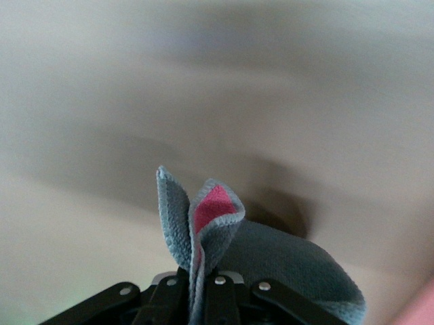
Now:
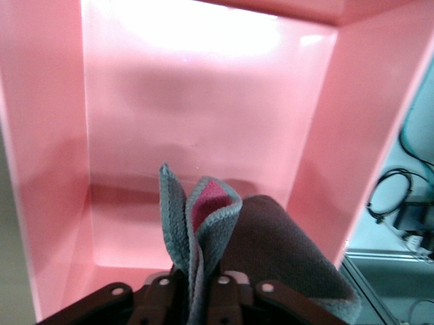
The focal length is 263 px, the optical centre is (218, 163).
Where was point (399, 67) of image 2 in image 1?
out of view
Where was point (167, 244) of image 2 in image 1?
moved
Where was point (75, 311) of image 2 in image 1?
on the gripper
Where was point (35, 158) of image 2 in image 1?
out of view
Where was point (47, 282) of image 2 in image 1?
out of view
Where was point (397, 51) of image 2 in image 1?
out of view
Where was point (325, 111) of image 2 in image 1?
out of view
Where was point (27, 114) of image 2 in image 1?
out of view
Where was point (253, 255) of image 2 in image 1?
moved
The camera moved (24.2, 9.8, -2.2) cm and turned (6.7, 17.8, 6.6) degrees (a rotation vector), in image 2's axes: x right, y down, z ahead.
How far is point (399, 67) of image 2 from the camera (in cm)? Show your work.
Same point in image 1: out of view, so can't triangulate
Estimated depth ≈ 17.6 cm
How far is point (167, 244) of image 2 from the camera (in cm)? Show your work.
Same point in image 1: it moved, so can't triangulate
Estimated depth ≈ 13.0 cm
